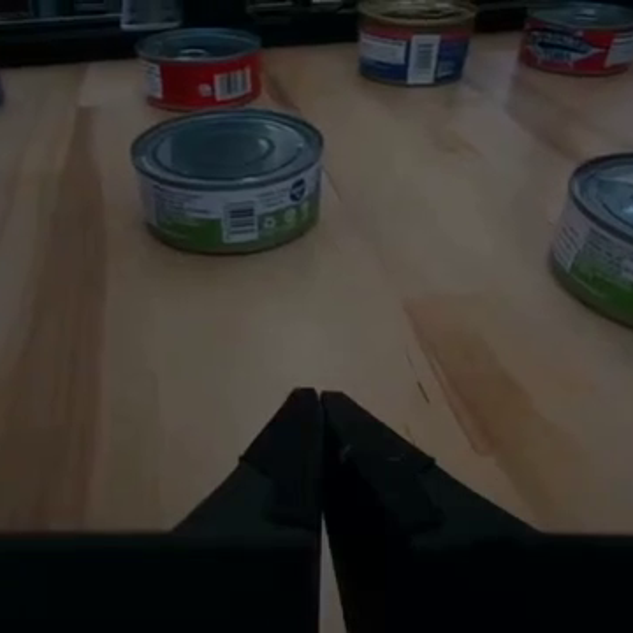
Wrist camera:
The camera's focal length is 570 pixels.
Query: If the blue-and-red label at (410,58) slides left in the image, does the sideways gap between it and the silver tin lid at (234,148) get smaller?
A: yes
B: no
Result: A
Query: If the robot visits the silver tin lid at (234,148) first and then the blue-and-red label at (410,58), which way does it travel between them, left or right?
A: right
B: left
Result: A
